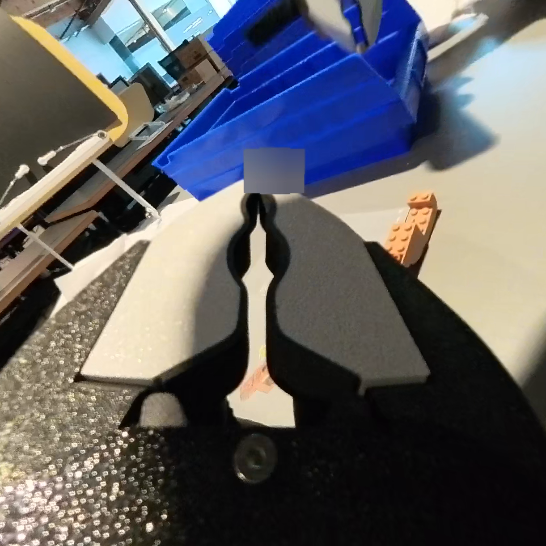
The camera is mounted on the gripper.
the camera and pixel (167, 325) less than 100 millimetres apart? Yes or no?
yes
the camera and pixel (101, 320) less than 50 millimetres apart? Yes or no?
no
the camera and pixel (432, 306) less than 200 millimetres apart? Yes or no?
yes
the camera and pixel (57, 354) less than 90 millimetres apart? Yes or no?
yes
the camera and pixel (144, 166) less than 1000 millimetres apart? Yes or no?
no
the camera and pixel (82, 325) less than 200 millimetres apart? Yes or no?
yes
